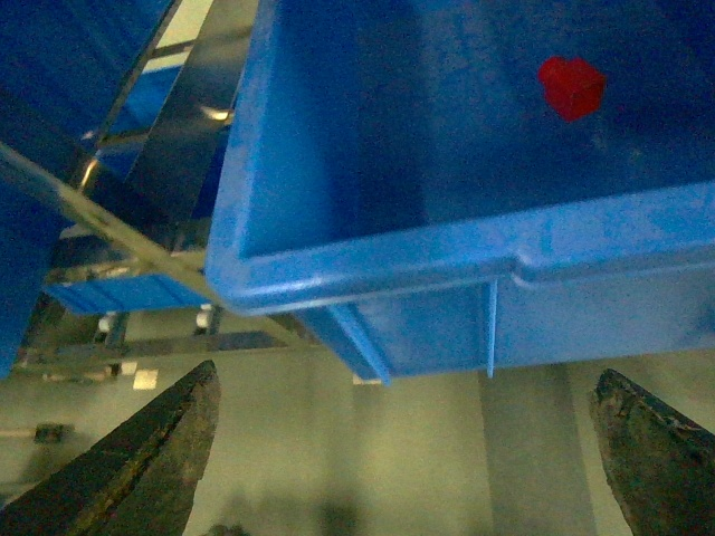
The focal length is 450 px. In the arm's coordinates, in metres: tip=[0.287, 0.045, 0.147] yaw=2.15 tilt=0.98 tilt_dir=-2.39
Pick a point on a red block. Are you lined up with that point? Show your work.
Red block: at (572, 88)
Spot straight below the gripper: (461, 446)
Gap right in the picture ≈ 0.112 m
Gap up in the picture ≈ 0.282 m
Picture right, in the arm's axes = (cos(yaw), sin(yaw)) = (cos(2.15), sin(2.15)) = (-0.547, 0.837)
Picture up, in the arm's axes = (-sin(yaw), cos(yaw)) = (-0.837, -0.547)
Move = gap right × picture right + gap up × picture up = 0.112 × (-0.547, 0.837) + 0.282 × (-0.837, -0.547) = (-0.297, -0.061) m
Target = tip + move = (0.287, 0.045) + (-0.297, -0.061) = (-0.010, -0.016) m
Length of the move = √((-0.297)² + (-0.061)²) = 0.303 m
Lined up (within 0.02 m)? 0.303 ≥ 0.02, so no
